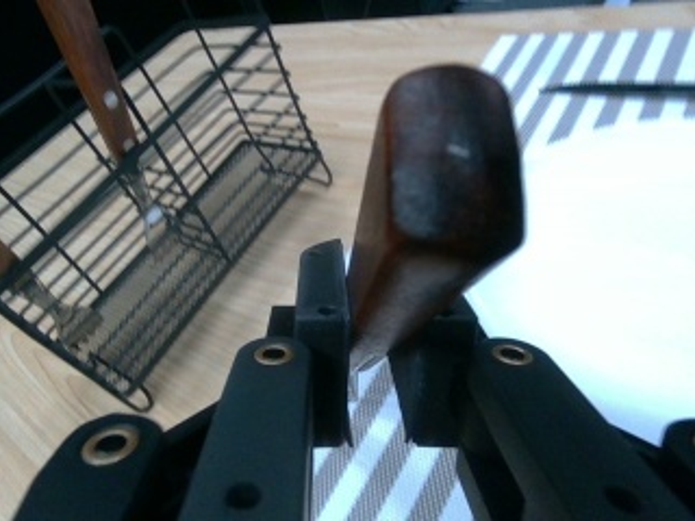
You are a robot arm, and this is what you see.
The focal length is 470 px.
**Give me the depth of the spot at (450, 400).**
0.082 meters.

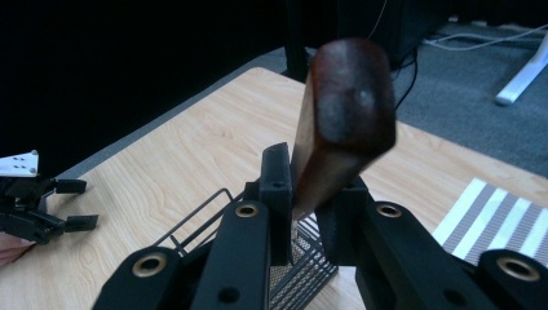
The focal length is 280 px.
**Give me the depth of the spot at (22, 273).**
0.392 meters.

